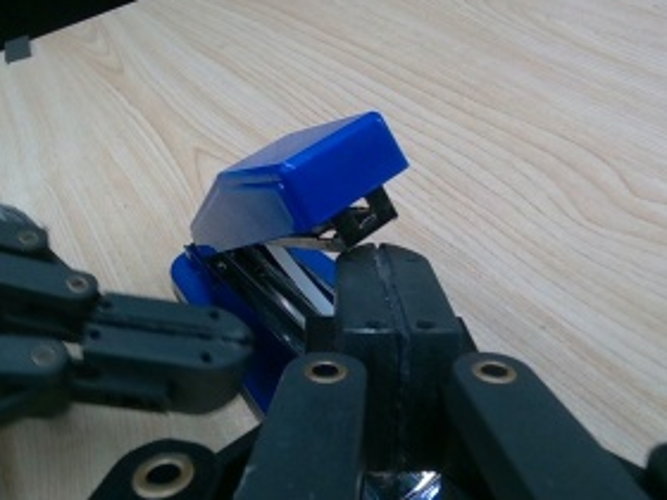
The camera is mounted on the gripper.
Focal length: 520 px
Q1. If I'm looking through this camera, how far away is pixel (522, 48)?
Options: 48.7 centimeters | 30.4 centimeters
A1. 30.4 centimeters

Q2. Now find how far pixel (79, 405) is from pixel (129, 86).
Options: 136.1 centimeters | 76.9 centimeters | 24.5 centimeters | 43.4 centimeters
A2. 24.5 centimeters

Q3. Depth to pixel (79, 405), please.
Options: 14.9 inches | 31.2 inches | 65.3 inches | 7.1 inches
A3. 7.1 inches

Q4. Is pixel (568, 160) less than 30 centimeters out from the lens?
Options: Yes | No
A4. Yes

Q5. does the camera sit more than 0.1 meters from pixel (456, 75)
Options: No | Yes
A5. Yes

